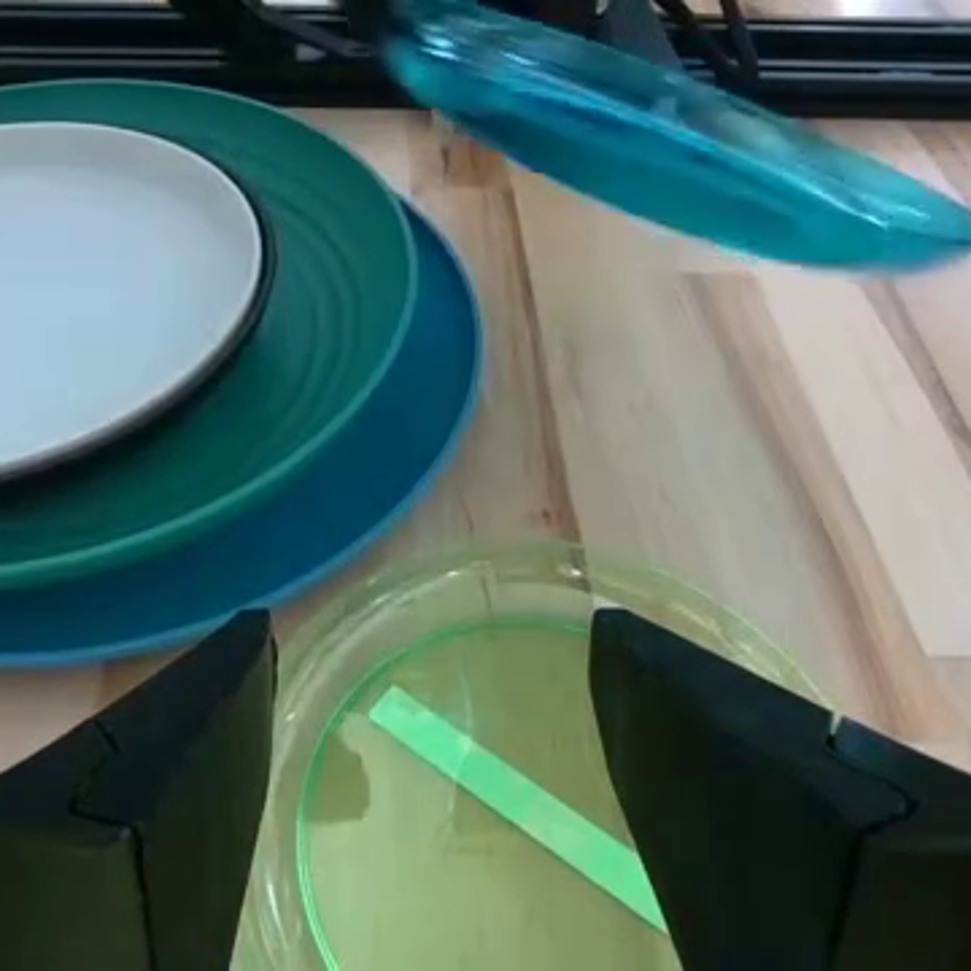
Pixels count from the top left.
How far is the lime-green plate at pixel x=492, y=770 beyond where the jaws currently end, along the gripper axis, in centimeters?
8.6 cm in the pointing direction.
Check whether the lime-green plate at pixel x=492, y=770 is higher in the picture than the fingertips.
No.
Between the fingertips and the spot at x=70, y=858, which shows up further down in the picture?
In the picture, the spot at x=70, y=858 appears further down.
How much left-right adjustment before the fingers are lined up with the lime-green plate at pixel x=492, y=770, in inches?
Estimate: 0.8 in right.
